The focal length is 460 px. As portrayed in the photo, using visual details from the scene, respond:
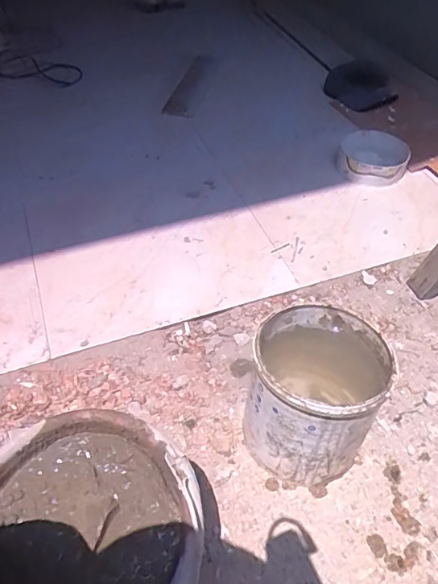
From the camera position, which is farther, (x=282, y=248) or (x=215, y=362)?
(x=282, y=248)

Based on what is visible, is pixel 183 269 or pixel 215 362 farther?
pixel 183 269

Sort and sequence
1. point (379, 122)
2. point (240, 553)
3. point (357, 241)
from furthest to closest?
1. point (379, 122)
2. point (357, 241)
3. point (240, 553)

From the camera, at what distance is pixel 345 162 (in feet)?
3.625

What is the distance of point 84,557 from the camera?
0.470 meters

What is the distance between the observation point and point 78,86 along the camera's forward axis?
4.009ft

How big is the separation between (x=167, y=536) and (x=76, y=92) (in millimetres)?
1199

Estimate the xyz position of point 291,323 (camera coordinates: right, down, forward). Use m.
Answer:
(0.104, 0.046, 0.668)

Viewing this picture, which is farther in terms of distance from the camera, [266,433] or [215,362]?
[215,362]

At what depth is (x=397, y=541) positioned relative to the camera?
0.601 m

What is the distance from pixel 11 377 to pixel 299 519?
506mm

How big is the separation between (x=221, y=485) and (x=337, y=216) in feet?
2.123

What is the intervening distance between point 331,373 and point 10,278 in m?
0.613

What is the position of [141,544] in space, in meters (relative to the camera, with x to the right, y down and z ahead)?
(-0.081, 0.263, 0.481)

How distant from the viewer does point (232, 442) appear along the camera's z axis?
0.691 metres

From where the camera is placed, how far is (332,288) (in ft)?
3.025

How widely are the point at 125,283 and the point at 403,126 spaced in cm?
86.8

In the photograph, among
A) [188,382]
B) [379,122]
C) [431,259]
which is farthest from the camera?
[379,122]

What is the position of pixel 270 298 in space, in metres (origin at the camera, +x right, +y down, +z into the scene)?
(0.100, 0.012, 0.904)

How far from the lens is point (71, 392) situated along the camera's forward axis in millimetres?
768

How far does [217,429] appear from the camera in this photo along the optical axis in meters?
0.707

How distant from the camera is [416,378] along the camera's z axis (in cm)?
77.3

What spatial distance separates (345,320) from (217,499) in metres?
0.304
